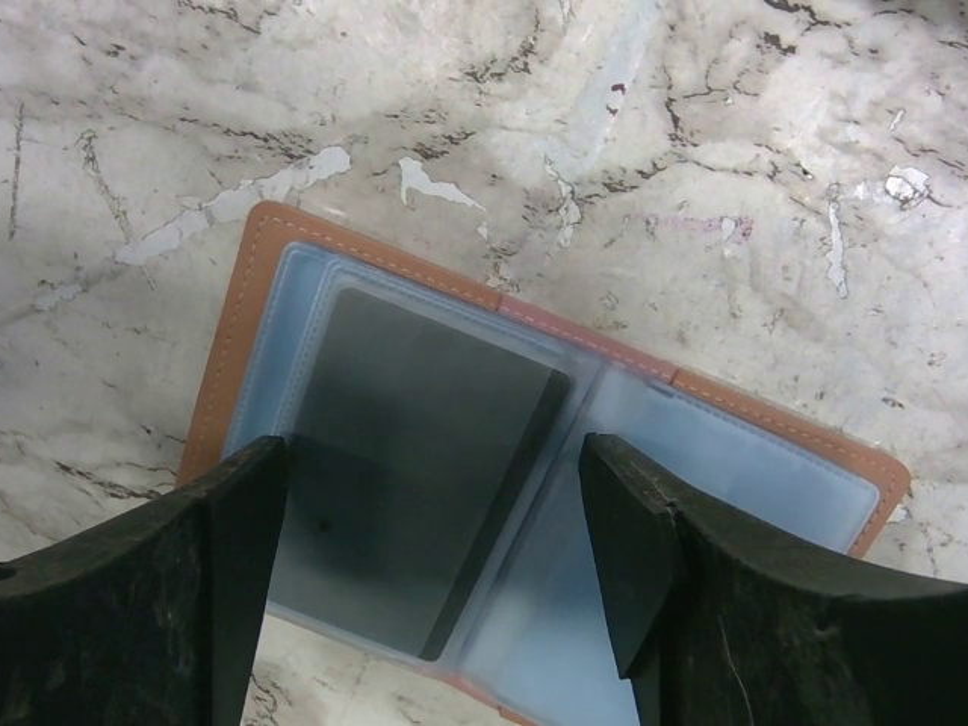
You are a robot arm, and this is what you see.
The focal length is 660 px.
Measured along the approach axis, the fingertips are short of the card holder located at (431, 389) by 1.4 cm.
